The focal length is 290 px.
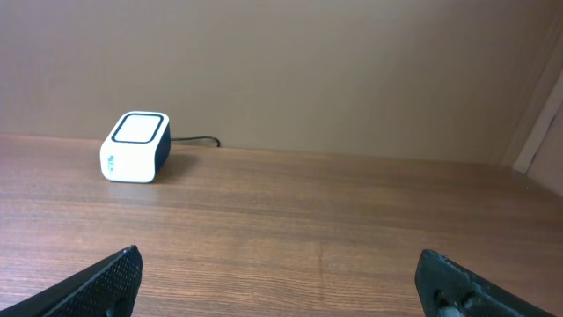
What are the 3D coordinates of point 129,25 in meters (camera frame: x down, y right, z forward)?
(-0.249, -0.283, 0.537)

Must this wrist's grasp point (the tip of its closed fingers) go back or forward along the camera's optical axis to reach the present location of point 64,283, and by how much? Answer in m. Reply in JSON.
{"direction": "back", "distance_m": 0.028}

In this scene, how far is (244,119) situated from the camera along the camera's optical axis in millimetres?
617

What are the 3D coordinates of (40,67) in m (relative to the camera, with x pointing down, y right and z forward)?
(-0.181, -0.480, 0.568)

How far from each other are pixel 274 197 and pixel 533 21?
58.9cm

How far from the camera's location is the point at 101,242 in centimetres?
35.1

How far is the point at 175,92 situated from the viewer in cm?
59.1

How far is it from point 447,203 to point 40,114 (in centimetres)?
83.5

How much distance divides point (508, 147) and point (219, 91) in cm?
65.8

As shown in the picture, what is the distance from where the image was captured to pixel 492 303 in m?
0.06

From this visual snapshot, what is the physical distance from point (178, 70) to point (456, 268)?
0.59 m

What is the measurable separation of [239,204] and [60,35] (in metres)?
0.48

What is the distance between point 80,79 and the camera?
580 mm

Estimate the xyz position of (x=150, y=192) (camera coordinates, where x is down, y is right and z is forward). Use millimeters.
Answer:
(56, -207, 459)

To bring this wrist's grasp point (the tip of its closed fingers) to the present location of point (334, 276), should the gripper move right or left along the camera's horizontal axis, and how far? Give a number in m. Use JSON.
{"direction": "right", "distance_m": 0.065}

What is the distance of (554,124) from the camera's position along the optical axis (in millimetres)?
585

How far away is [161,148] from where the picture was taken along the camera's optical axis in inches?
19.71

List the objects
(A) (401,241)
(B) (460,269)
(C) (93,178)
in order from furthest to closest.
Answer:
1. (C) (93,178)
2. (A) (401,241)
3. (B) (460,269)

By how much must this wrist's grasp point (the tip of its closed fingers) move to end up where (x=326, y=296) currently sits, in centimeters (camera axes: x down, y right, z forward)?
(11.4, 5.1, 20.9)

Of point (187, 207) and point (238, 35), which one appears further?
point (238, 35)

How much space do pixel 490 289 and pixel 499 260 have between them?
402mm

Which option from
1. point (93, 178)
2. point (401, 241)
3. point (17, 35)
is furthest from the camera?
point (17, 35)

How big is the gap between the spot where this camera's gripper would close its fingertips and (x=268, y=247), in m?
0.28

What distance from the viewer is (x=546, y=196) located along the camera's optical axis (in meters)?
0.54

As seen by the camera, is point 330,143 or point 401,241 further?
point 330,143

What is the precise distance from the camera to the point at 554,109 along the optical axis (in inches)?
23.06
